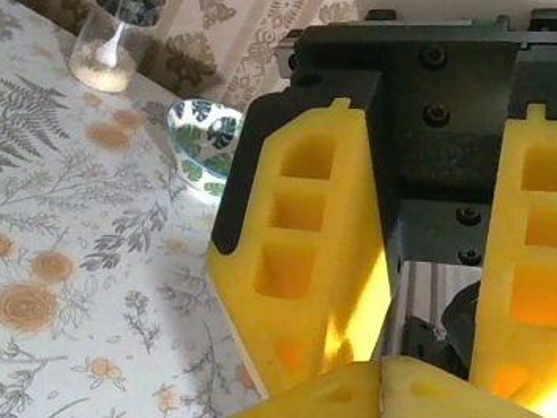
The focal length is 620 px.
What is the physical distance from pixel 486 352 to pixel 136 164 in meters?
0.542

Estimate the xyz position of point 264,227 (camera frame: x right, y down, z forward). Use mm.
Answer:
(-2, 3, 116)

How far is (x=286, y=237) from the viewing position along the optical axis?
114 millimetres

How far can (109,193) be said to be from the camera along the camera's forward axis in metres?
0.563

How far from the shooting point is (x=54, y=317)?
45.1 cm

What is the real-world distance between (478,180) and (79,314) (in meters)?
0.374

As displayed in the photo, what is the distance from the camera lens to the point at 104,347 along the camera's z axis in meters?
0.450

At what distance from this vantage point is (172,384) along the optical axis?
453mm

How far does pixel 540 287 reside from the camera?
0.097 metres

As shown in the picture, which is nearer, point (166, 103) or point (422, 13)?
point (422, 13)

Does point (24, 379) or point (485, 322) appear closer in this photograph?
point (485, 322)

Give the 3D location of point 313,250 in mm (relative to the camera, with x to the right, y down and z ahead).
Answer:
(6, 7, 112)

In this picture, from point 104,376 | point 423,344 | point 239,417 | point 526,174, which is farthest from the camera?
point 423,344

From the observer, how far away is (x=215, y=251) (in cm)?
11.7

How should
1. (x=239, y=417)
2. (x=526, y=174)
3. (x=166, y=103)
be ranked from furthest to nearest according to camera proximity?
(x=166, y=103)
(x=526, y=174)
(x=239, y=417)

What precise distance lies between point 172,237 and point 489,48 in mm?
458

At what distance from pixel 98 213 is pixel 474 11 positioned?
445 mm

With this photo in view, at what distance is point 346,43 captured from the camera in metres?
0.135

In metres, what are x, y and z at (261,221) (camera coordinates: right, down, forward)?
(-0.003, 0.002, 0.117)

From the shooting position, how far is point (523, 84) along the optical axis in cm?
11.4

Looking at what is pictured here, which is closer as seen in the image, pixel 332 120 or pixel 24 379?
pixel 332 120

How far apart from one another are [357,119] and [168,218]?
18.33 inches

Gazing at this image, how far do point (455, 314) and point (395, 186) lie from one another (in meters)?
0.346
